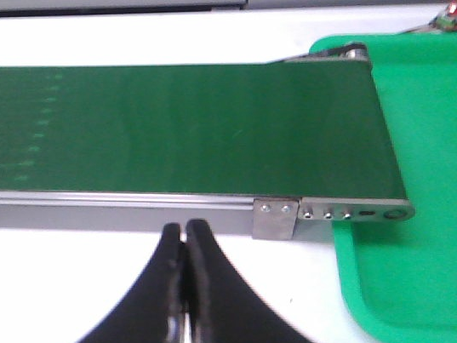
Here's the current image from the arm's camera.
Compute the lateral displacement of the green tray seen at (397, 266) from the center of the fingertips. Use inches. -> right: 6.6 in
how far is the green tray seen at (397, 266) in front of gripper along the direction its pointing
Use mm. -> 184 mm
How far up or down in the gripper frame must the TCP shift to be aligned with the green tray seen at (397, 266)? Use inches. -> down: 5.6 in
